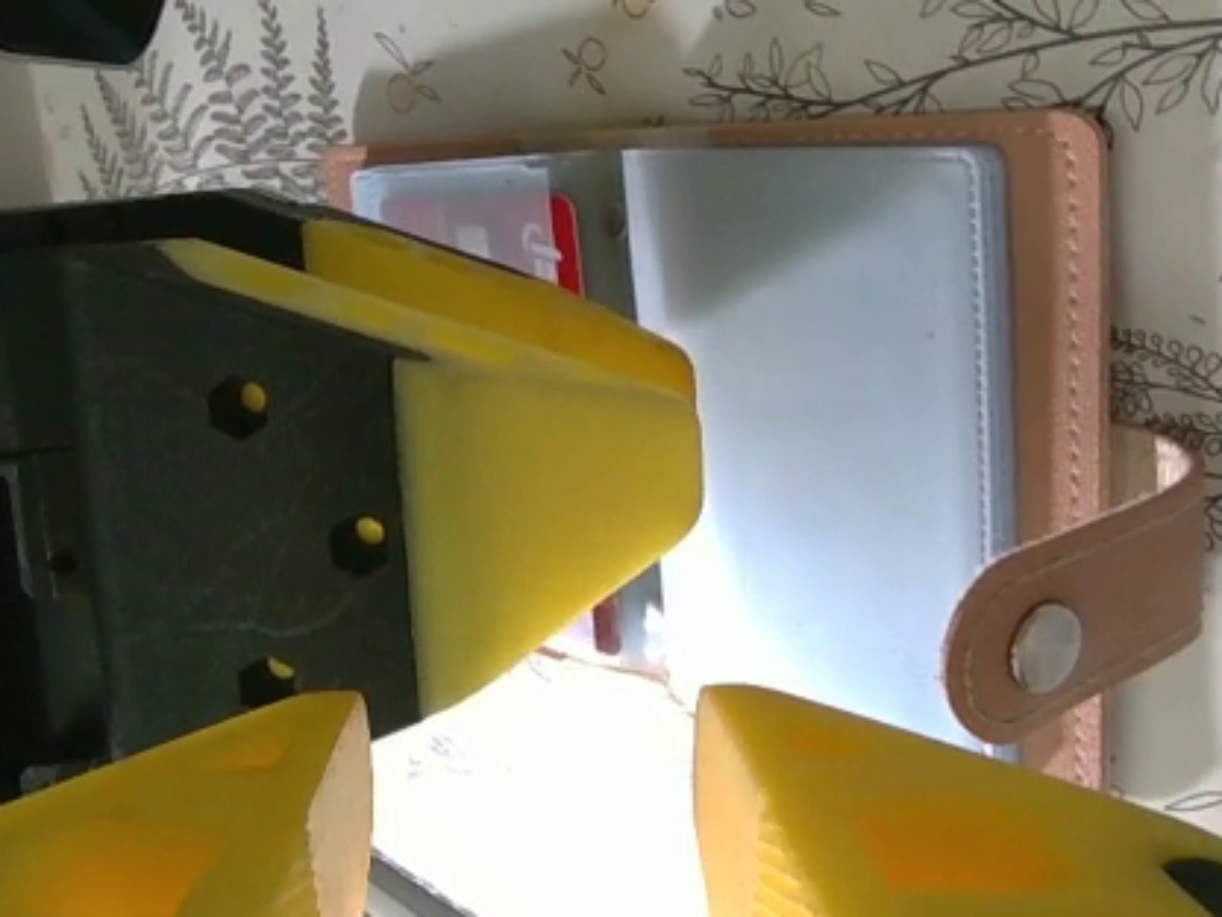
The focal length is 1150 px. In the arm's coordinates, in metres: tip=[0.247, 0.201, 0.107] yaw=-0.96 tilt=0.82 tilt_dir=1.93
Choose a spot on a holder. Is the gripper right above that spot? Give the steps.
Holder: at (835, 380)
Going straight down, the gripper lands at: (998, 448)
Offset right in the image ≈ -0.024 m
Offset up in the image ≈ 0.006 m
Image right, in the arm's axes = (cos(yaw), sin(yaw)) = (cos(-0.96), sin(-0.96)) = (0.574, -0.819)
Image up, in the arm's axes = (-sin(yaw), cos(yaw)) = (0.819, 0.574)
Move = offset right × image right + offset up × image up = -0.024 × (0.574, -0.819) + 0.006 × (0.819, 0.574) = (-0.009, 0.023) m
Target = tip + move = (0.247, 0.201) + (-0.009, 0.023) = (0.238, 0.224) m
Distance to move = √((-0.009)² + 0.023²) = 0.025 m
Lined up (within 0.02 m)? 0.025 ≥ 0.02, so no
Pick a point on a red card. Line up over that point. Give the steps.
Red card: at (489, 224)
Going straight down, the gripper lands at: (998, 448)
Offset right in the image ≈ -0.093 m
Offset up in the image ≈ 0.020 m
Image right, in the arm's axes = (cos(yaw), sin(yaw)) = (cos(-0.96), sin(-0.96)) = (0.574, -0.819)
Image up, in the arm's axes = (-sin(yaw), cos(yaw)) = (0.819, 0.574)
Move = offset right × image right + offset up × image up = -0.093 × (0.574, -0.819) + 0.020 × (0.819, 0.574) = (-0.037, 0.088) m
Target = tip + move = (0.247, 0.201) + (-0.037, 0.088) = (0.210, 0.289) m
Distance to move = √((-0.037)² + 0.088²) = 0.095 m
Lined up already (within 0.02 m)? 0.095 ≥ 0.02, so no
